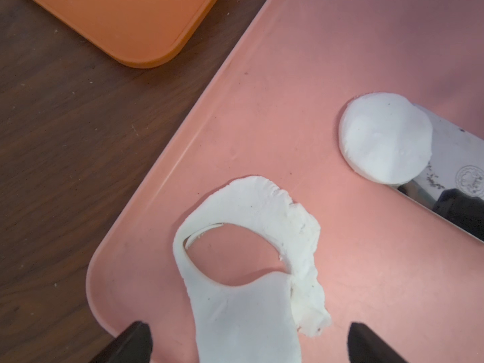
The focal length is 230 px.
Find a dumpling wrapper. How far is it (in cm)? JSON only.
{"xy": [384, 138], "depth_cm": 16.3}
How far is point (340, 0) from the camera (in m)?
0.179
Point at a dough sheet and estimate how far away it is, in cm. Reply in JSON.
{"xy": [236, 203], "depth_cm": 16.0}
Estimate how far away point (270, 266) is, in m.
0.159
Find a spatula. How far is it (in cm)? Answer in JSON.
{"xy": [481, 196], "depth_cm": 15.8}
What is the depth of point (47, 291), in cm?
15.6
